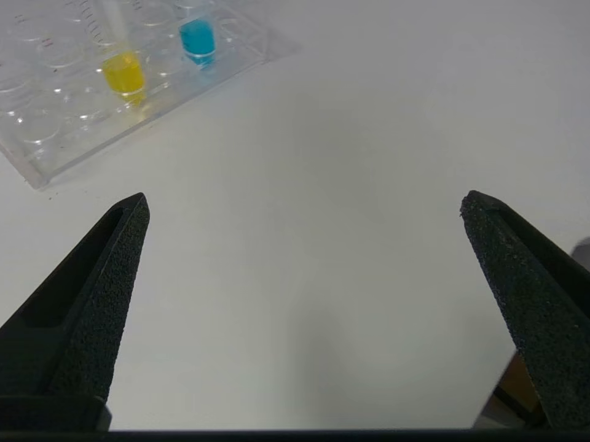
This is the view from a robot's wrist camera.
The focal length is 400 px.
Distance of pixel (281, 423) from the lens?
230 mm
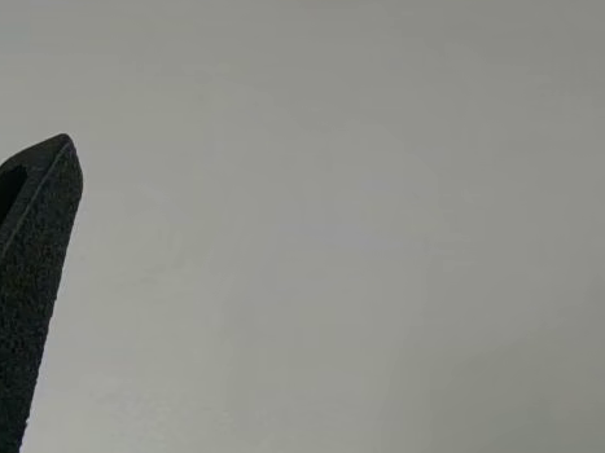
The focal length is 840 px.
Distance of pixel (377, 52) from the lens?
361 mm
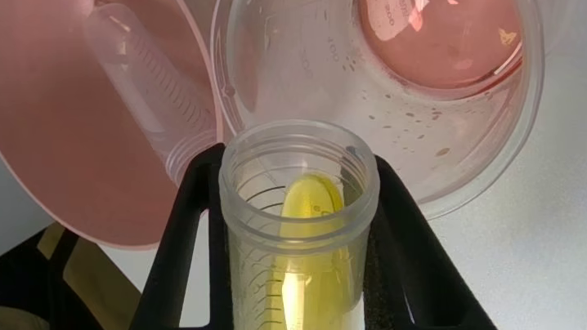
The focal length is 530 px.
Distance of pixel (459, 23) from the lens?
216 mm
